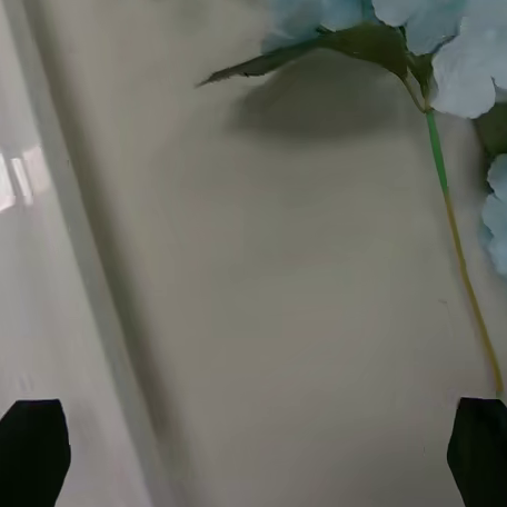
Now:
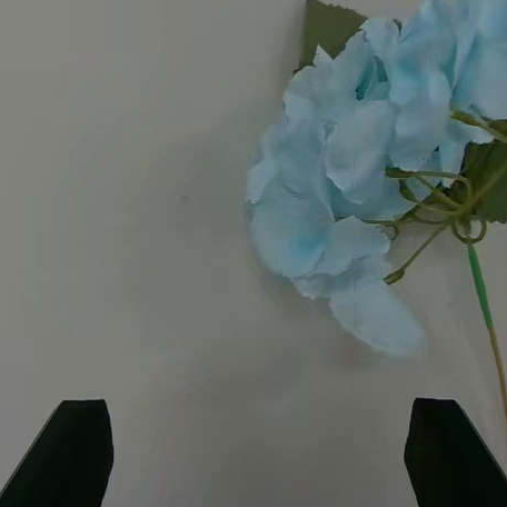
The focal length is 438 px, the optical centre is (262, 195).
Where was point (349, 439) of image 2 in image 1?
out of view
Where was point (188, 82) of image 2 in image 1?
[419, 211]
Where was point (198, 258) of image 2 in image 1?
[467, 344]
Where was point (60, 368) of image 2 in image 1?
[391, 453]
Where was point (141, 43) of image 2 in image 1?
[378, 193]
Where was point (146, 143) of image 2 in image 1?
[403, 266]
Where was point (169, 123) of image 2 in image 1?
[415, 246]
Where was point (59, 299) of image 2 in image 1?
[376, 400]
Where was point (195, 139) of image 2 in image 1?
[437, 252]
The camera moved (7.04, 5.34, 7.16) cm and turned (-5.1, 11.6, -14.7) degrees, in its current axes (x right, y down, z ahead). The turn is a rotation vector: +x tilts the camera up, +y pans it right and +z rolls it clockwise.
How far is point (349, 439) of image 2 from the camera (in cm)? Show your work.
In image 1: out of view, so can't triangulate
Depth by eye ≈ 21.2 cm
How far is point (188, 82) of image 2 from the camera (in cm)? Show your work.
In image 1: (419, 211)
Lens distortion: small
Corrected for the turn = (419, 211) rotated by (5.1, -11.6, 14.7) degrees = (321, 199)
Parallax in x = 321 - 188 = 133 px
Pixels from centre = 321 - 262 = 59 px
Depth = (focal length * move right - pixels from centre * move ahead) / parallax = (438 * 7.04 - 59 * 7.16) / 133 = (3083.52 - 422.44) / 133 = 2661.08 / 133 = 20.0 cm
